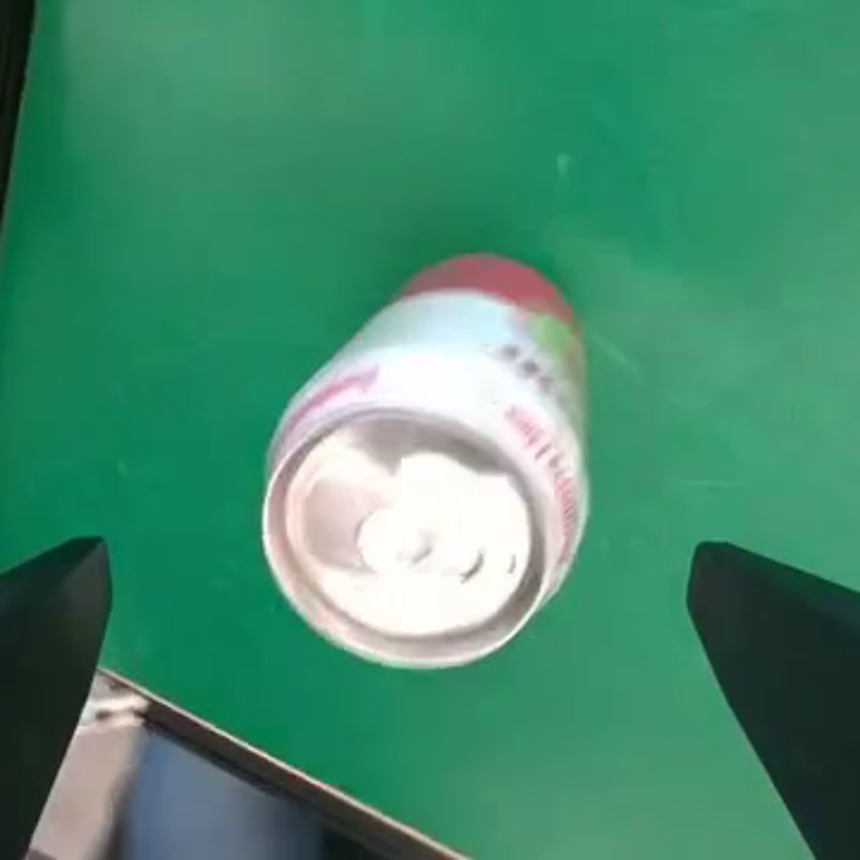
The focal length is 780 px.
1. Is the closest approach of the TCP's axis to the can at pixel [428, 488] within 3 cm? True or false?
true
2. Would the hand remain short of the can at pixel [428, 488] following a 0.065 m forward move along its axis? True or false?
false
